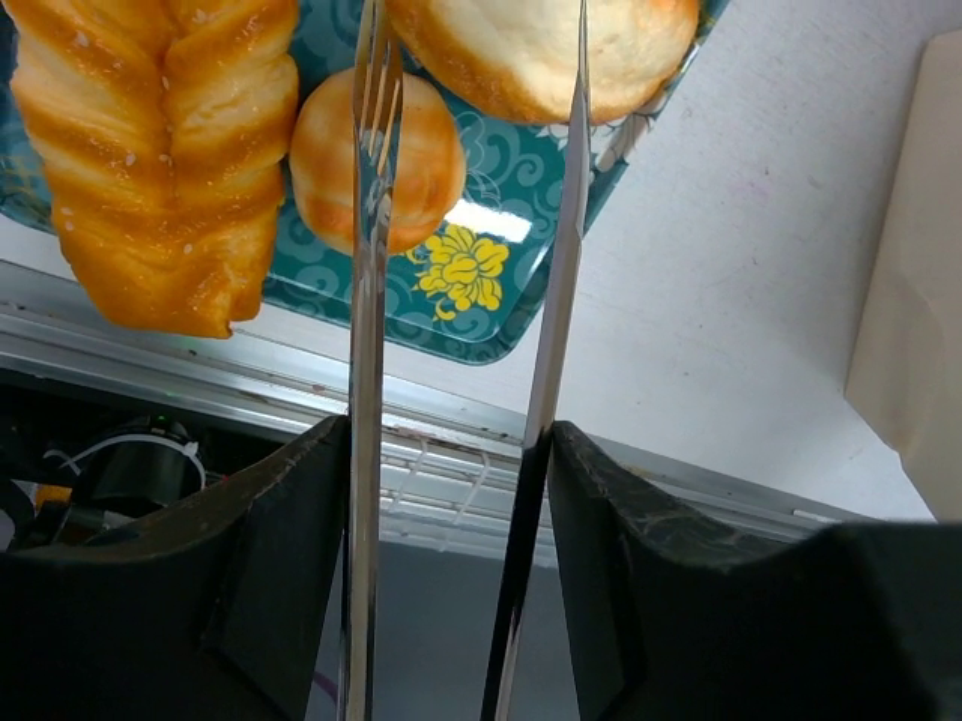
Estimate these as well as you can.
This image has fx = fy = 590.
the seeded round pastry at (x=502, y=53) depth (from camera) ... 21.4 centimetres.
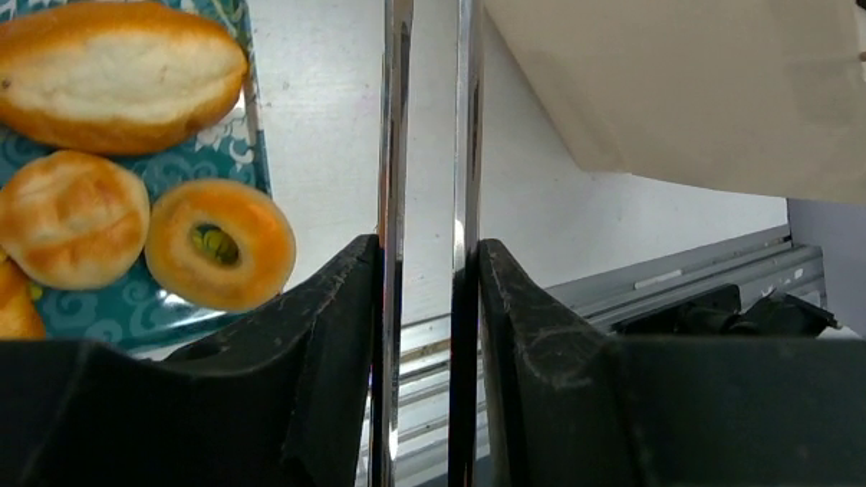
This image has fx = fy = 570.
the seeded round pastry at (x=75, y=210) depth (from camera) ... 31.0 centimetres.
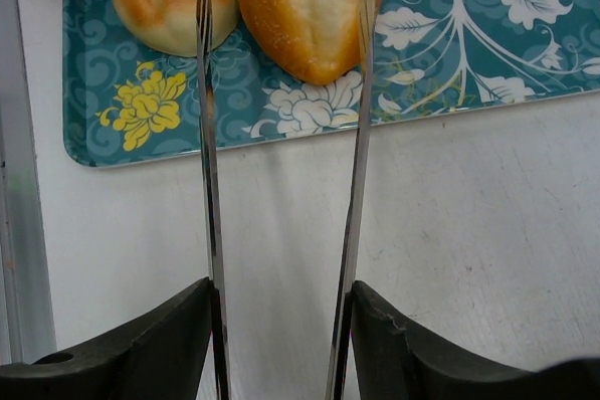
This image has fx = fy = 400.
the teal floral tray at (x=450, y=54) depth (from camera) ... 26.3 centimetres.
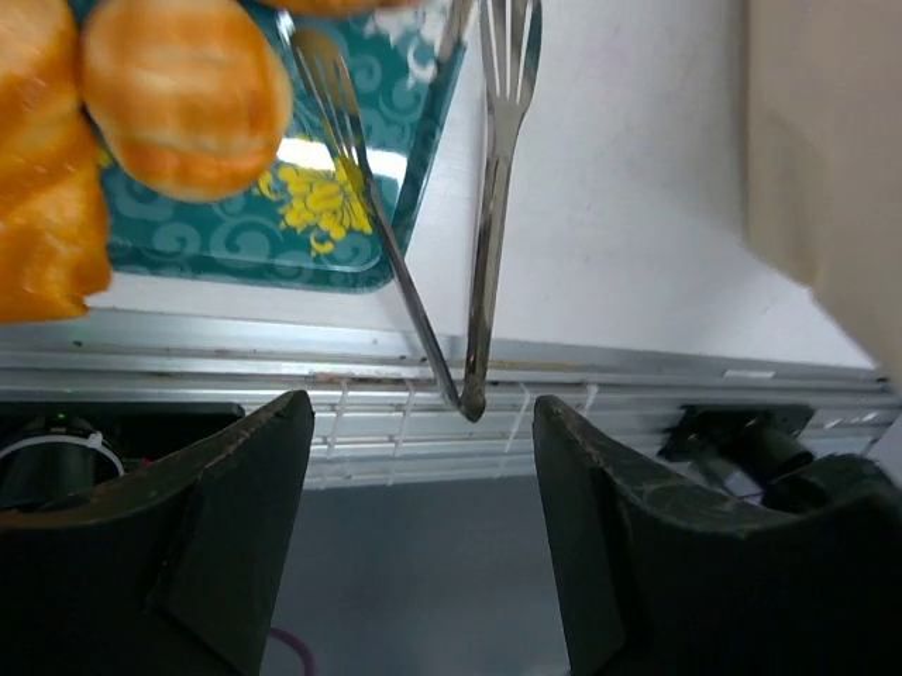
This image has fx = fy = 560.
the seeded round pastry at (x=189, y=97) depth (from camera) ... 20.0 centimetres.
